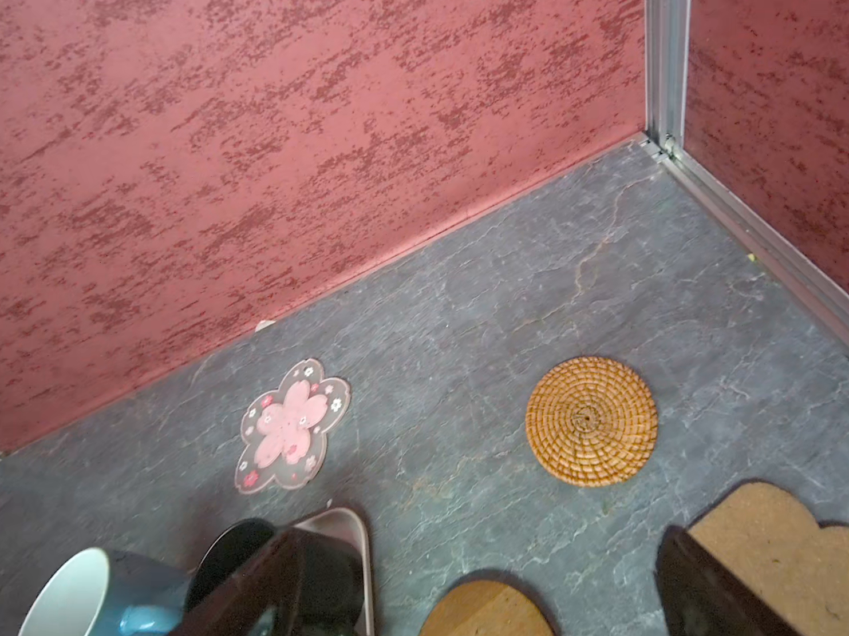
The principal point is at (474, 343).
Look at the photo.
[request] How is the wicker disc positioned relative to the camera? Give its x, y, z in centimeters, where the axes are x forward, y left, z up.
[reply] (32.0, -9.9, -7.1)
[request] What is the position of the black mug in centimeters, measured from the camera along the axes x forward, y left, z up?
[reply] (29.1, 10.6, -18.1)
